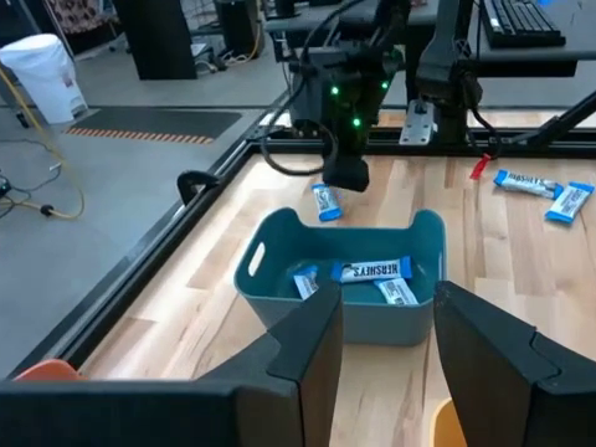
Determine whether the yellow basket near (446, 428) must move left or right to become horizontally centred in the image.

left

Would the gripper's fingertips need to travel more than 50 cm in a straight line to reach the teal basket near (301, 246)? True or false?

false

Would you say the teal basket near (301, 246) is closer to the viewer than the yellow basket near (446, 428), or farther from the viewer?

farther

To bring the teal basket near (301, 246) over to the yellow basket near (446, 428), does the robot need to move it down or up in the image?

down

